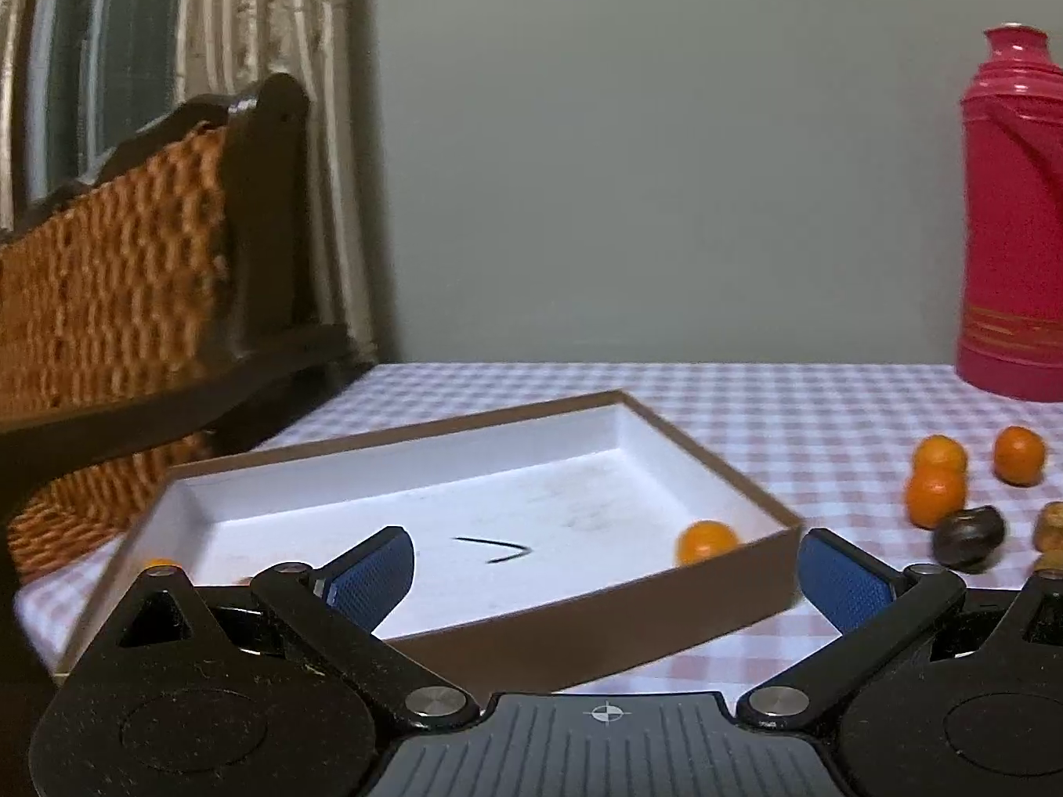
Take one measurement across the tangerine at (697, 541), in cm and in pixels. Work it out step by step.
Real span ~ 2.7 cm
Opposite edges: (676, 548), (732, 530)
Span in pixels = sqrt((732 - 676)**2 + (548 - 530)**2) = 59 px
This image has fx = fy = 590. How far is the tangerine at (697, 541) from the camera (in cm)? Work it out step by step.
Depth = focal length * real span / span in pixels = 590 * 2.7 / 59 = 27.0 cm
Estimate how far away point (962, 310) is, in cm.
53.1
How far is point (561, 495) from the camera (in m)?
0.366
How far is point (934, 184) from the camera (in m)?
0.548
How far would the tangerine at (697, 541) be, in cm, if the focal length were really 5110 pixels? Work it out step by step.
Depth = focal length * real span / span in pixels = 5110 * 2.7 / 59 = 233.8 cm
